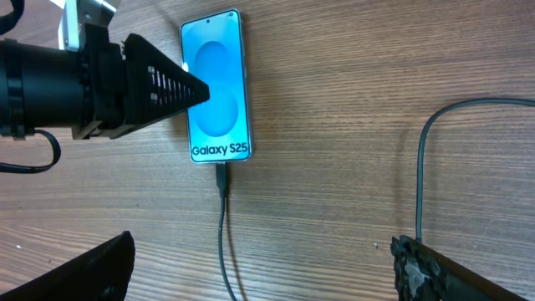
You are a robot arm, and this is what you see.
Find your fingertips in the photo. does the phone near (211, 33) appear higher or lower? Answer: Higher.
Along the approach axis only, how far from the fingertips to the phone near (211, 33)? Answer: 0.221 m.
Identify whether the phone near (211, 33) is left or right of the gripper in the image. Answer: Left.
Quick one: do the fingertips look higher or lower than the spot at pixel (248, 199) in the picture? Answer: Lower.
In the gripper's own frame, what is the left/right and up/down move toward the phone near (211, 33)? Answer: 0.055 m to the left, 0.065 m up.
